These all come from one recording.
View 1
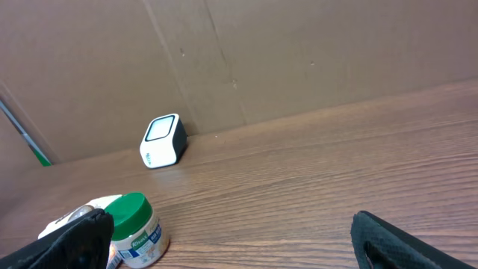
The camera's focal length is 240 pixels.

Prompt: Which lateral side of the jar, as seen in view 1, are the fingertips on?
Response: right

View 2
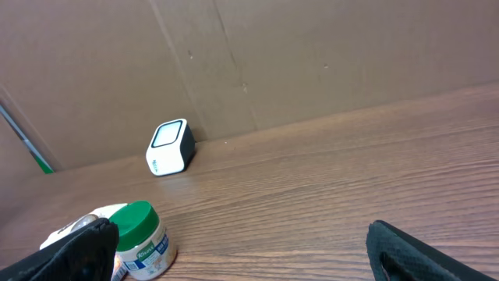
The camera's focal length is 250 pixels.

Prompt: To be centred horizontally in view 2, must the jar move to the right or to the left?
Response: right

